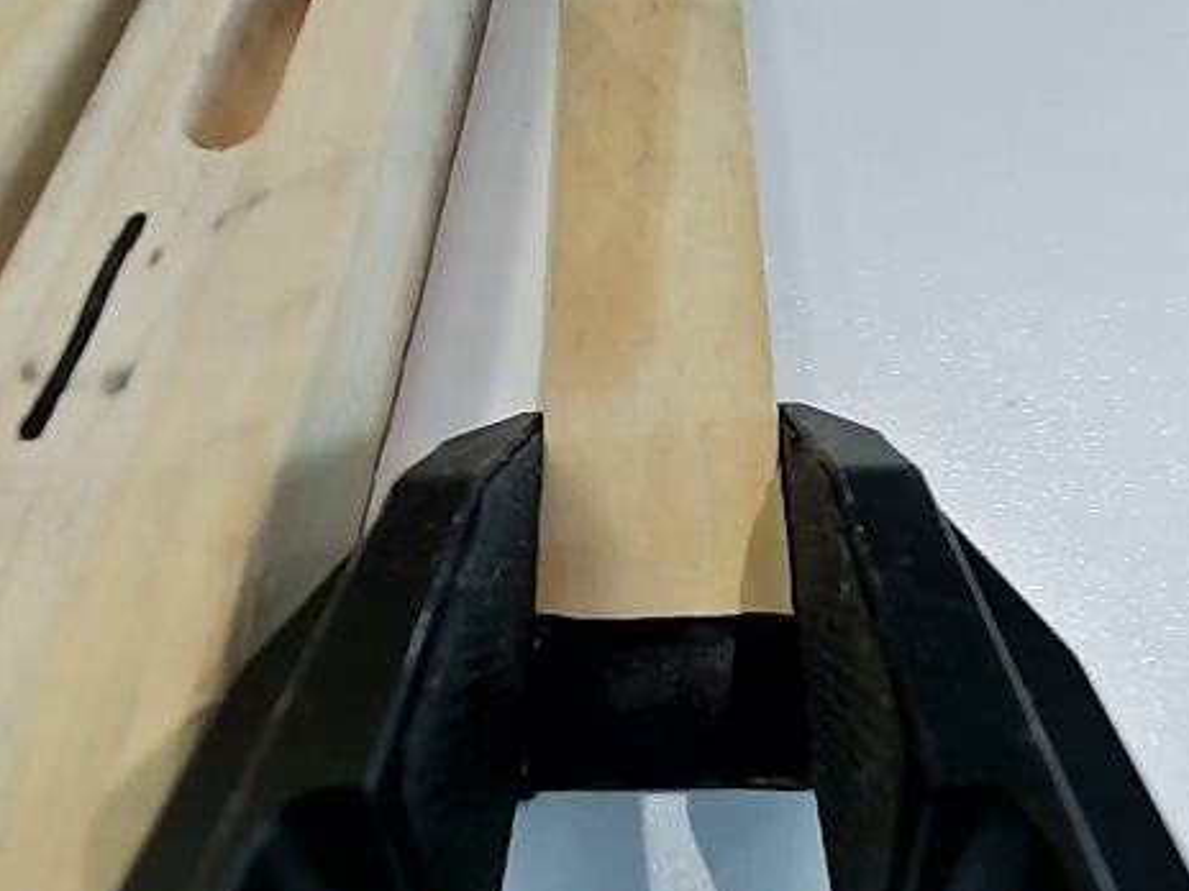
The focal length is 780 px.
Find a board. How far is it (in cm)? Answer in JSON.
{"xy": [137, 472], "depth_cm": 8.9}
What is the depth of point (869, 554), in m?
0.07
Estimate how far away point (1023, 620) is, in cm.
6.4
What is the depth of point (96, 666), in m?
0.08
